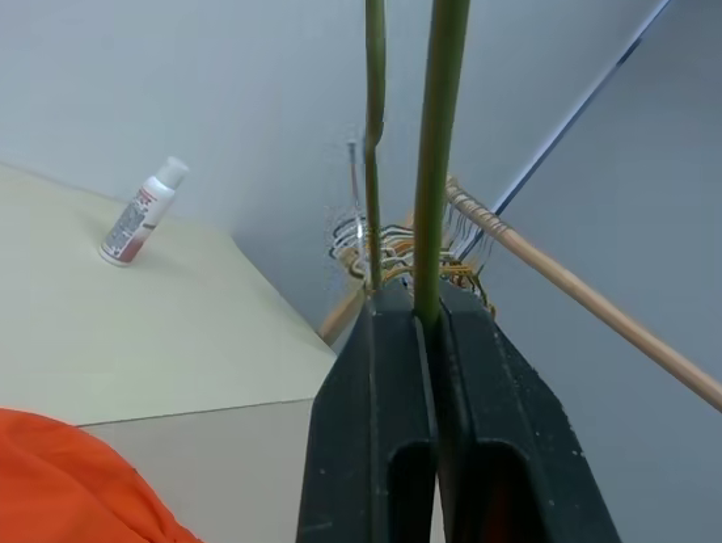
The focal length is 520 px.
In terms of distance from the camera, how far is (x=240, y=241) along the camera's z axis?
0.912m

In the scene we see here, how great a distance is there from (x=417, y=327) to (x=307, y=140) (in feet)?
2.691

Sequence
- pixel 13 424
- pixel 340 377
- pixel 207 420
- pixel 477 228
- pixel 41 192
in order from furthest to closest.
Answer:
pixel 477 228, pixel 41 192, pixel 207 420, pixel 13 424, pixel 340 377

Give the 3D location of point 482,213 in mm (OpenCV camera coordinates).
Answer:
(183, -88, 774)

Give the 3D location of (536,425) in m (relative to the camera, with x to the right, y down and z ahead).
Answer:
(0.021, 0.019, 0.063)

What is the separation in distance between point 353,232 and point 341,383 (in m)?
0.665

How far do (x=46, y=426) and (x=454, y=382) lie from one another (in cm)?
30.0

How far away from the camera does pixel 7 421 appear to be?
0.901 feet

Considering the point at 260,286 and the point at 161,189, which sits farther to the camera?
the point at 260,286

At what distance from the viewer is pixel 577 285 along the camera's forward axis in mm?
694

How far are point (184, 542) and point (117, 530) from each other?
0.131 feet

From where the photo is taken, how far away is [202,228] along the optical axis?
32.72 inches

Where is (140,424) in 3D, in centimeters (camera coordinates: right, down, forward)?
(-16.5, 11.5, 38.8)

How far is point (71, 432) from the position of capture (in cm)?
29.9

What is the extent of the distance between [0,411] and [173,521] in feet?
0.370

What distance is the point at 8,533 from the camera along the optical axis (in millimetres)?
237

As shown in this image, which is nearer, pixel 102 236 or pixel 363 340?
pixel 363 340

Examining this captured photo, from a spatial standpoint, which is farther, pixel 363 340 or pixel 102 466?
pixel 102 466

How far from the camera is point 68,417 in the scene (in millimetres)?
348

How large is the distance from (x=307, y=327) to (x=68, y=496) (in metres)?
0.562

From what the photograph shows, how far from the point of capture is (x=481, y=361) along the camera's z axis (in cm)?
6.9

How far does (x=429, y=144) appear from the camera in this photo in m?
0.068

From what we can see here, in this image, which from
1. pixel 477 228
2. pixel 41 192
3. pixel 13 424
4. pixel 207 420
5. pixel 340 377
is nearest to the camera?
pixel 340 377
